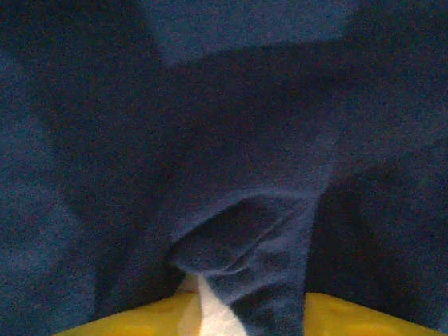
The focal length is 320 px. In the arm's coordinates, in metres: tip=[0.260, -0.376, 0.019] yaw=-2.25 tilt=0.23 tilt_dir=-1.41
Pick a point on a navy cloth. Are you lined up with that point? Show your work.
Navy cloth: at (328, 167)
Going straight down, the gripper lands at: (250, 310)
Offset right in the picture ≈ 0.017 m
Offset up in the picture ≈ 0.044 m
Picture right, in the arm's axes = (cos(yaw), sin(yaw)) = (cos(-2.25), sin(-2.25)) = (-0.628, -0.778)
Picture up, in the arm's axes = (-sin(yaw), cos(yaw)) = (0.778, -0.628)
Move = offset right × picture right + offset up × picture up = 0.017 × (-0.628, -0.778) + 0.044 × (0.778, -0.628) = (0.024, -0.041) m
Target = tip + move = (0.260, -0.376) + (0.024, -0.041) = (0.284, -0.417) m
Distance to move = √(0.024² + (-0.041)²) = 0.048 m
Lined up (within 0.02 m)? 0.048 ≥ 0.02, so no
